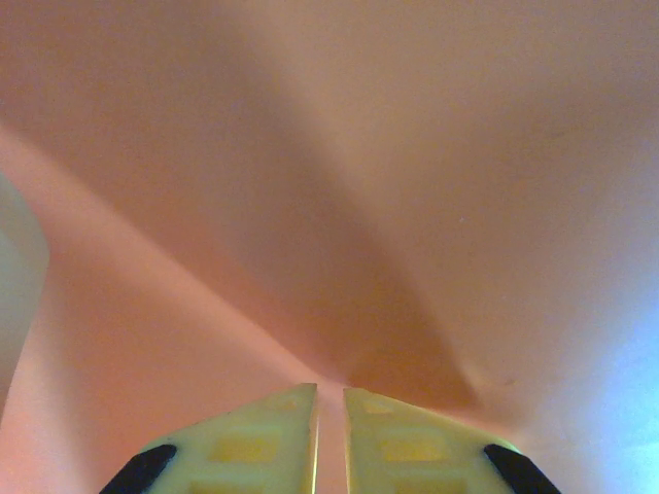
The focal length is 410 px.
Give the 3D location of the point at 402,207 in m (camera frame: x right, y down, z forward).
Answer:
(0.012, -0.007, 0.065)

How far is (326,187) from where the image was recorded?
69mm

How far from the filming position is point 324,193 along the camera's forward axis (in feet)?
0.229

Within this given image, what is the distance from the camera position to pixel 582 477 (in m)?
0.078

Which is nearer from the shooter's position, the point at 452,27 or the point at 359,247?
the point at 452,27

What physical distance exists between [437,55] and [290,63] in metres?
0.022

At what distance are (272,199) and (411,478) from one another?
0.169 ft

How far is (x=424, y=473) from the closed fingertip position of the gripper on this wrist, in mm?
38

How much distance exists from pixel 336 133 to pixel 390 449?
0.054 m

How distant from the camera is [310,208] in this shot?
0.240 ft

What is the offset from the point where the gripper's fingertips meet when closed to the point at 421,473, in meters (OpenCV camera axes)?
(0.013, -0.004, -0.035)

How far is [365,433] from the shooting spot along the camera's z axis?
0.223 feet

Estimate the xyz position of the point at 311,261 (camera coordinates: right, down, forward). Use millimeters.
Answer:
(-4, 2, 80)

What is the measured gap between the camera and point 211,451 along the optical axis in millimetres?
66

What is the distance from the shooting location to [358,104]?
0.059 m

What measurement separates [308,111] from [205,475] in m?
0.057

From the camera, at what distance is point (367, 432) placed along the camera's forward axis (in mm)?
68

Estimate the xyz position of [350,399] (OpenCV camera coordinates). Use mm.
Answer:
(4, 30, 82)

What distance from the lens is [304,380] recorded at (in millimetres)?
105

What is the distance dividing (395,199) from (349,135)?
1.2 cm
